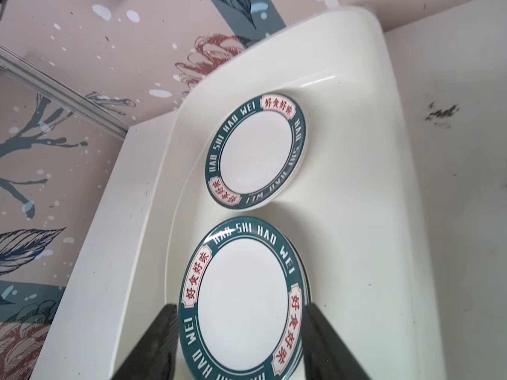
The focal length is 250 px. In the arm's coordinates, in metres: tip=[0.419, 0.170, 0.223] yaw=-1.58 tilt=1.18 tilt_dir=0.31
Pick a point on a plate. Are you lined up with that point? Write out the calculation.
Plate: pixel (254, 159)
Spot straight below the gripper: (374, 337)
Offset right in the image ≈ -0.101 m
Offset up in the image ≈ 0.219 m
Image right, in the arm's axes = (cos(yaw), sin(yaw)) = (cos(-1.58), sin(-1.58)) = (-0.009, -1.000)
Image up, in the arm's axes = (-sin(yaw), cos(yaw)) = (1.000, -0.009)
Move = offset right * image right + offset up * image up = -0.101 * (-0.009, -1.000) + 0.219 * (1.000, -0.009) = (0.220, 0.099) m
New position = tip + move = (0.419, 0.170) + (0.220, 0.099) = (0.639, 0.269) m
Length of the move = sqrt(0.220^2 + 0.099^2) = 0.241 m
Lined up (within 0.02 m)? 0.241 >= 0.02, so no
